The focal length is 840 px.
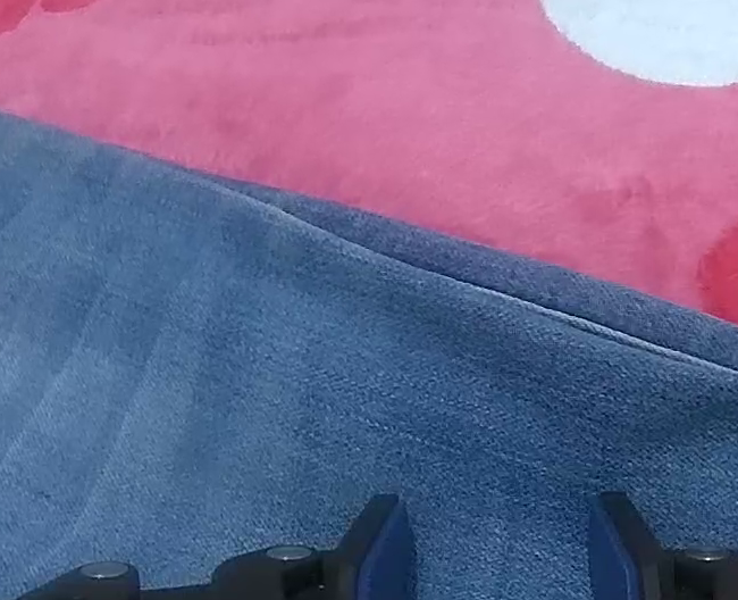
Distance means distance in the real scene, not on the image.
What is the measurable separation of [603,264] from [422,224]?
0.149 feet

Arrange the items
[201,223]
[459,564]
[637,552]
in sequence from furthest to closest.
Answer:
[201,223] → [459,564] → [637,552]

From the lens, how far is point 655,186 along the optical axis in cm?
20.7

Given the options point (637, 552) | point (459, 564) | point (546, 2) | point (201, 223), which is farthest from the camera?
point (546, 2)

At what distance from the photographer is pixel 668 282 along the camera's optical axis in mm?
189

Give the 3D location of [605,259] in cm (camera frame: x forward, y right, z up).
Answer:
(19.5, 5.6, 1.0)

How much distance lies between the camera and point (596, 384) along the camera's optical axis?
0.163m

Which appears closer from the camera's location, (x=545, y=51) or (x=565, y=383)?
(x=565, y=383)

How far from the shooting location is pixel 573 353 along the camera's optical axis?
166mm

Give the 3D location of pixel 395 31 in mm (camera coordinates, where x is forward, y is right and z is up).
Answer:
(264, 7, 86)

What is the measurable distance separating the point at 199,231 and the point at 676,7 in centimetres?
17.1

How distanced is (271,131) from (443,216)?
6.2 cm

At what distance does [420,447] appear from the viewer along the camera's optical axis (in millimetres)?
166

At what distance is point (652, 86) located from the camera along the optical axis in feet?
0.759

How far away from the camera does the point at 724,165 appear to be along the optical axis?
209 mm

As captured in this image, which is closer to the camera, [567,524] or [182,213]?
[567,524]

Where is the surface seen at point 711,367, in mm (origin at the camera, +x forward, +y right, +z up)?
(164, 70, -14)

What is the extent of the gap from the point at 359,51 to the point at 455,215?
3.16 inches

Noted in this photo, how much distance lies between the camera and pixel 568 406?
0.163 meters

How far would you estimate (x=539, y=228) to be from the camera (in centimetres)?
20.3

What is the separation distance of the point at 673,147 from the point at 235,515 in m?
0.147

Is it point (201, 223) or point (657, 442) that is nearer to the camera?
point (657, 442)

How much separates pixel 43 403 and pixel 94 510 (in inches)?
1.23
